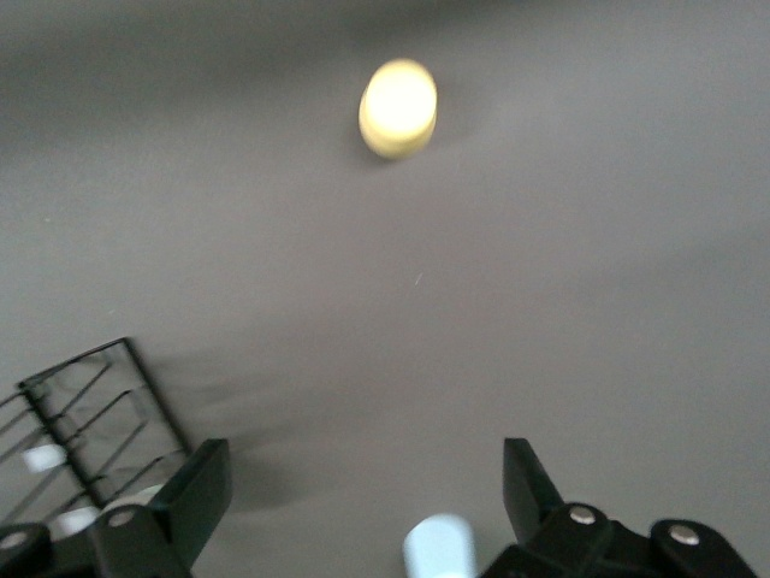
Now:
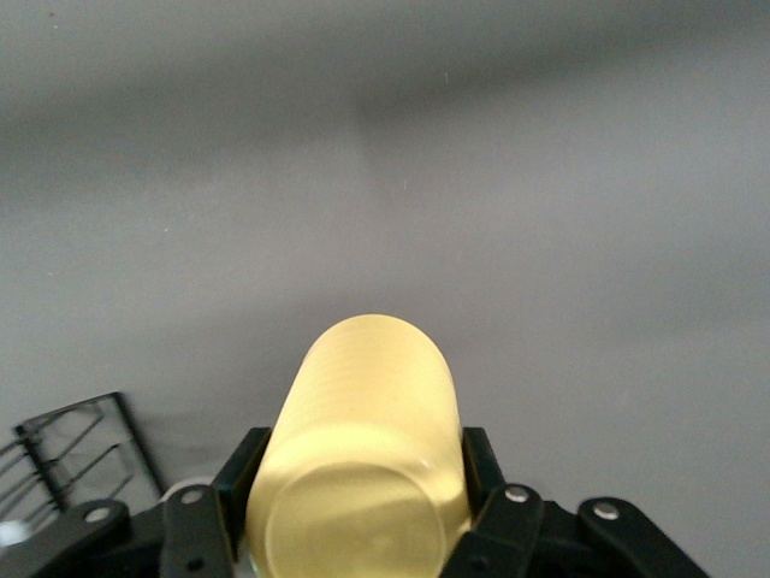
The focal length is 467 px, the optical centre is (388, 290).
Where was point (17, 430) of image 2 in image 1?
[19, 385]
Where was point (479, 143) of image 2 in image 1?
[467, 61]
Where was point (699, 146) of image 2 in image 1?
[663, 54]
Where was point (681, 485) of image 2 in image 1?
[666, 374]
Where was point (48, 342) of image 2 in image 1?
[49, 292]
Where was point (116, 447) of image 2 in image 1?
[127, 393]
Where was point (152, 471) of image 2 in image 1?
[166, 415]
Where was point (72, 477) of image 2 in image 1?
[80, 426]
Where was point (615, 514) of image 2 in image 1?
on the gripper
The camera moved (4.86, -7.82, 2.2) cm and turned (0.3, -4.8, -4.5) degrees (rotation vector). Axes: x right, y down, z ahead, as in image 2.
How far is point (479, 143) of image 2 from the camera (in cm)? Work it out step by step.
Same point in image 1: (467, 61)
Lens distortion: small
Corrected for the turn = (467, 61) rotated by (-0.3, 4.8, 4.5) degrees = (526, 68)
Shift in y = 68 - 143 = -75 px
Pixels from centre = 68 - 290 = -222 px
Depth = (focal length · move down - pixels from centre · move ahead) / shift = (467 · (-7.82) - (-222) · 2.2) / (-75) = (-3651.94 - (-488.4)) / (-75) = -3163.54 / (-75) = 42.2 cm
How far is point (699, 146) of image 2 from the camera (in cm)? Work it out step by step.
Same point in image 1: (663, 54)
Lens distortion: small
Corrected for the turn = (663, 54) rotated by (-0.3, 4.8, 4.5) degrees = (737, 69)
Shift in y = 69 - 146 = -77 px
Pixels from centre = 69 - 290 = -221 px
Depth = (focal length · move down - pixels from centre · move ahead) / shift = (467 · (-7.82) - (-221) · 2.2) / (-77) = (-3651.94 - (-486.2)) / (-77) = -3165.74 / (-77) = 41.1 cm
